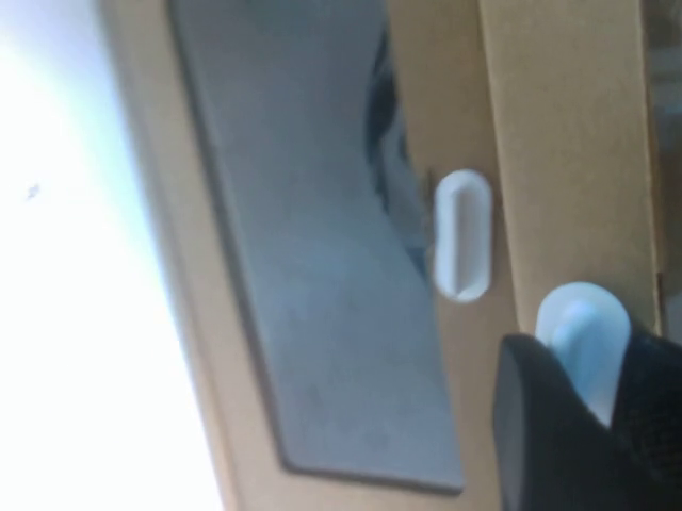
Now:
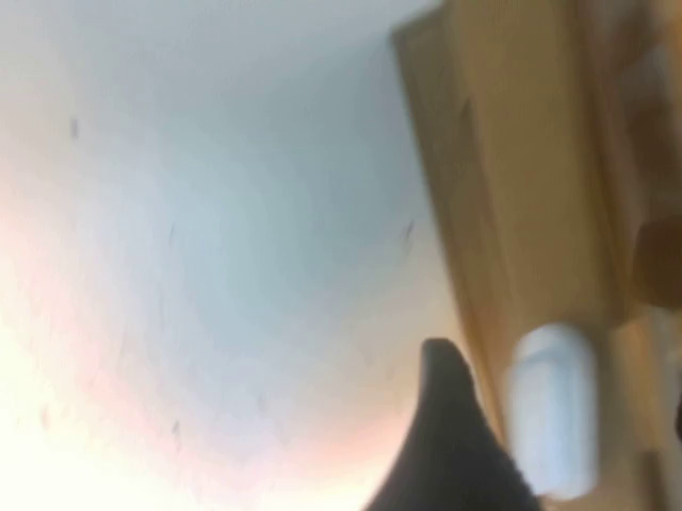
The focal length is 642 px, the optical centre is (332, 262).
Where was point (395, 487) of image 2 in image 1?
on the gripper
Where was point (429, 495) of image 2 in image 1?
on the gripper
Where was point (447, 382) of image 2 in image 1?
on the gripper
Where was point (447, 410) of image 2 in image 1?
on the gripper
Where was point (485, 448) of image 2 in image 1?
on the gripper
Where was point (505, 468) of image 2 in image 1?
on the gripper
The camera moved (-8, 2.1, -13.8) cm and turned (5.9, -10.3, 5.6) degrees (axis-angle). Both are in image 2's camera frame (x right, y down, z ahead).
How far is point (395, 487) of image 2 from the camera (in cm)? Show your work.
Match in image 1: it moves with the camera, so can't triangulate
Depth ≈ 7.0 cm
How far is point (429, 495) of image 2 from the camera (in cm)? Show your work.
Match in image 1: it moves with the camera, so can't triangulate
Depth ≈ 6.6 cm
